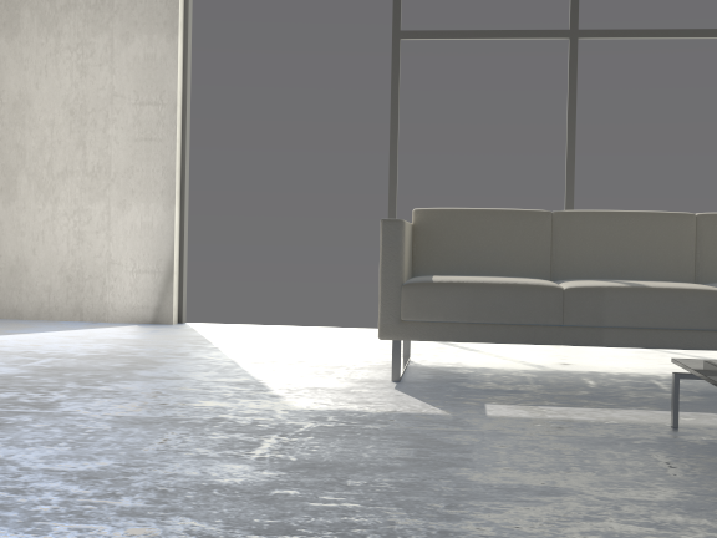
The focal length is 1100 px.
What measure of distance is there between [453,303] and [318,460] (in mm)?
1552

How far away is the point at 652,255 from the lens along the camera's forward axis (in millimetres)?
4499

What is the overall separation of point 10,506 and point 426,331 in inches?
86.6

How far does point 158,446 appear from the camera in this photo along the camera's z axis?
262 centimetres

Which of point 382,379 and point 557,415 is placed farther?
point 382,379

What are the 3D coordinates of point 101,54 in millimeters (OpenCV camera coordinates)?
(-1536, -1283, 6528)

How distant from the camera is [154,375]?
4.02 meters

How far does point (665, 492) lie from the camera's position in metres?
2.29

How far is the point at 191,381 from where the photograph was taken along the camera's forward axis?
387 centimetres

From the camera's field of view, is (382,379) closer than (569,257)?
Yes

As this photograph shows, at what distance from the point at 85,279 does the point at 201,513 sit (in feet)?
15.7

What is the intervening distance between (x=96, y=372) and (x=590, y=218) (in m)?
2.05

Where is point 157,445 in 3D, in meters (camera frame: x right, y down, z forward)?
(-0.48, 0.42, 2.64)

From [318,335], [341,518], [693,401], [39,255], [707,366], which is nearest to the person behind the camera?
[341,518]

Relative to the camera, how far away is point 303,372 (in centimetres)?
422

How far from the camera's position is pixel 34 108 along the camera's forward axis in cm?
657

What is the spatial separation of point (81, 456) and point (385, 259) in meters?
1.76

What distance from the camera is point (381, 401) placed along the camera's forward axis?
3.50 meters

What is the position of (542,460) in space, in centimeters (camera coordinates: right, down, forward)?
(43, 45, 260)

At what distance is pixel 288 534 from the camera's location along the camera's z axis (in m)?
1.86

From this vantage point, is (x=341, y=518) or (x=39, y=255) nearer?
(x=341, y=518)

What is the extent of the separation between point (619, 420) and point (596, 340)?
28.7 inches

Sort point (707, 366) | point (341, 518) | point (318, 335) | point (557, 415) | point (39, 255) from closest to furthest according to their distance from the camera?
point (341, 518) → point (707, 366) → point (557, 415) → point (318, 335) → point (39, 255)
